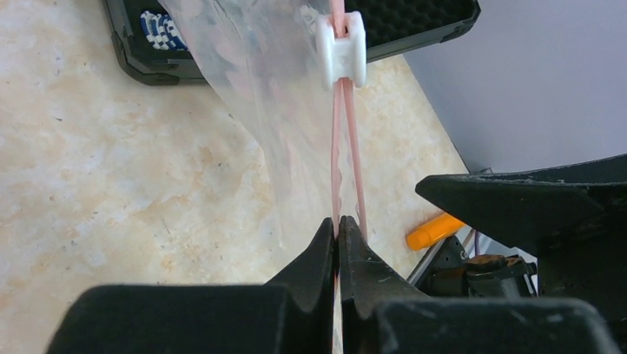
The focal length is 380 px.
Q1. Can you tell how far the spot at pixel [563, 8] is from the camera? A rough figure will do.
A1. 52 centimeters

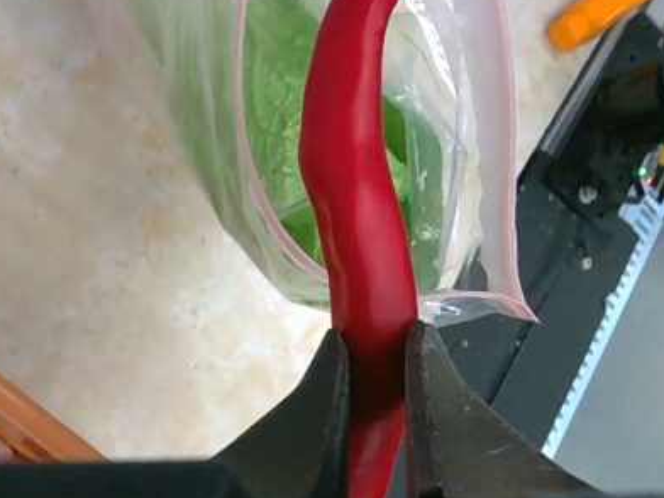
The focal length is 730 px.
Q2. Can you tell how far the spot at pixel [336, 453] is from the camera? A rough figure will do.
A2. 9 centimeters

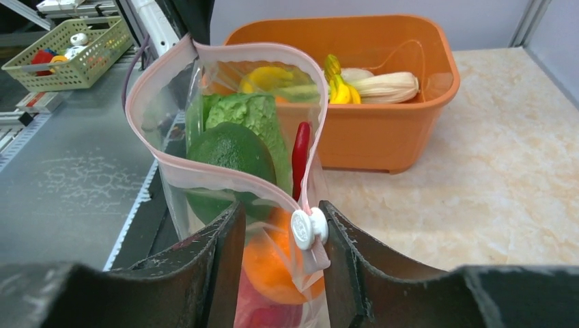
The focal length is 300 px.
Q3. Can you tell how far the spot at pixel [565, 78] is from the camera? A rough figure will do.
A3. 63 centimeters

